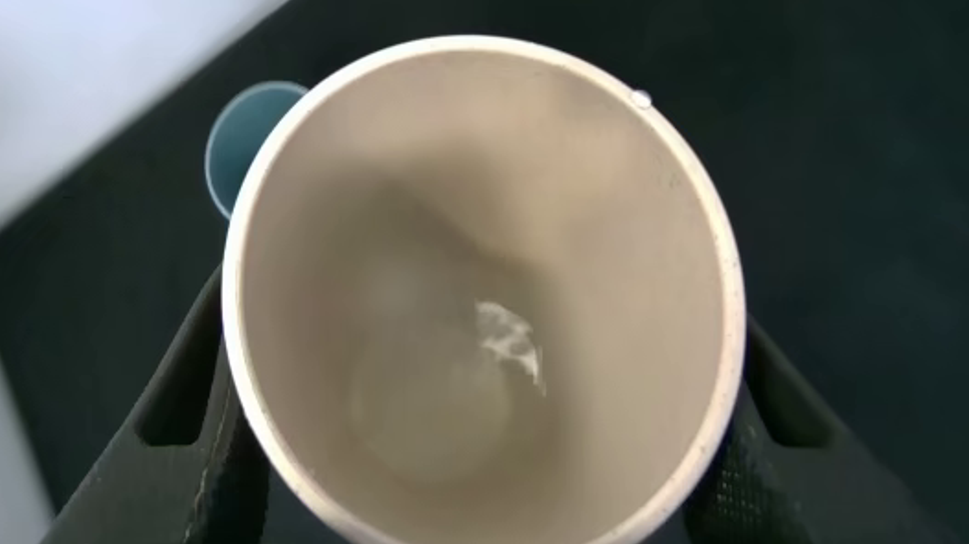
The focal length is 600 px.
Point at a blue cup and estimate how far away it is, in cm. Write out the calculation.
Pixel: (250, 116)
Opposite edges: (210, 189), (275, 80)
Size in pixels = √((275 - 210)² + (189 - 80)²) = 127 px
True size ≈ 6.1 cm
Distance = focal length · true size / size in pixels = 600 · 6.1 / 127 = 28.8 cm
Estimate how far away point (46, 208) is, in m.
0.469
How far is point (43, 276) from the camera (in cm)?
46.7
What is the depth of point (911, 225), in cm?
27.8
